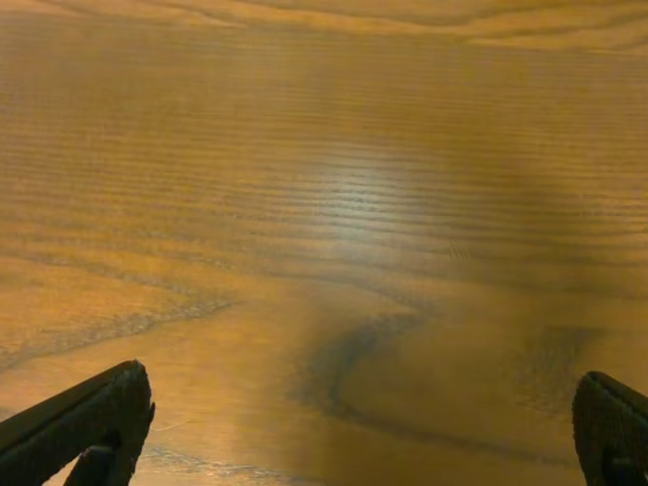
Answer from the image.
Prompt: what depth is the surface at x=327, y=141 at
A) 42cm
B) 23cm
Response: B

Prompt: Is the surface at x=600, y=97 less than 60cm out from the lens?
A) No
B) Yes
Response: B

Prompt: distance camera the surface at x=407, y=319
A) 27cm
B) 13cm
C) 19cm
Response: C

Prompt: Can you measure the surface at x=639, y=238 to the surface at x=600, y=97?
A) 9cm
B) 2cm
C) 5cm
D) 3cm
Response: A

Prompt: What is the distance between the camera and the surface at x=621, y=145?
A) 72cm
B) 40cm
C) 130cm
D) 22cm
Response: D

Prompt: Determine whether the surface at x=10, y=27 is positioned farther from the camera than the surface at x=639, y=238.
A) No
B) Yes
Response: B

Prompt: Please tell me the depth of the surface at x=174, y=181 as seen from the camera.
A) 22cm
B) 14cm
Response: A

